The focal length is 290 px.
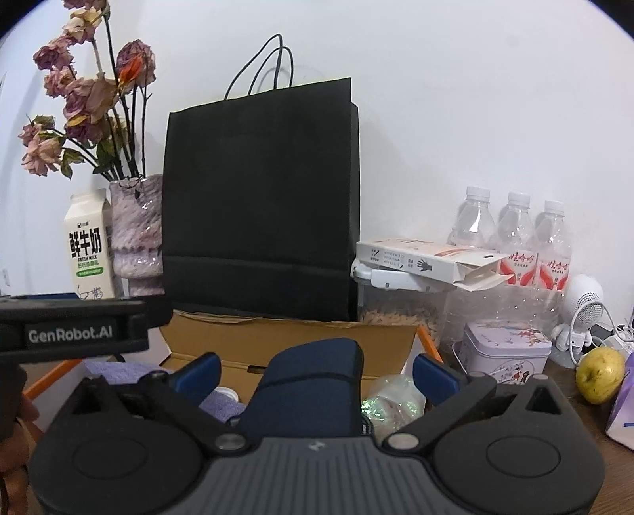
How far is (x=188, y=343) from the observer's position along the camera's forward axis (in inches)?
13.23

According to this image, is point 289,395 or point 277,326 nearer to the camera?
point 289,395

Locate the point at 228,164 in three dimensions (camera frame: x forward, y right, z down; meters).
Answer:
(0.304, -0.102, -0.138)

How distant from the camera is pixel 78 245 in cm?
33.6

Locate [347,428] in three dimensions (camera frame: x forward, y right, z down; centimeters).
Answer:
(9.8, 1.1, 5.2)

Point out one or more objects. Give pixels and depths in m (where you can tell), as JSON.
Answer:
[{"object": "yellow-green fruit", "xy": [600, 374]}, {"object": "crumpled iridescent wrapper", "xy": [390, 398], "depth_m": 0.206}, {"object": "navy pouch", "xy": [313, 392], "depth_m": 0.109}, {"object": "decorated tin", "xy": [505, 353], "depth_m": 0.261}]

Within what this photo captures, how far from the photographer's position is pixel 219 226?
1.074 ft

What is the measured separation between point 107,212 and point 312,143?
1.076ft

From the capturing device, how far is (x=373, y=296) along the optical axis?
1.042 feet

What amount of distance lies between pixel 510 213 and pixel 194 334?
433 mm

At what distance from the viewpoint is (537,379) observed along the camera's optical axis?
74mm

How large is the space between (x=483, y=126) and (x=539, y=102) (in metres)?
0.12

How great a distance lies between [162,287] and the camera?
0.40 m

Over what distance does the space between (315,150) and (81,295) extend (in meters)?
0.41

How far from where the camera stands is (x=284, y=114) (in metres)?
0.27

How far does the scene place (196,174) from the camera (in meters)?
0.32

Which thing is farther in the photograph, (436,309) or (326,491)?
(436,309)

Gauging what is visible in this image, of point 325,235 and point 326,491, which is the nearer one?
point 326,491
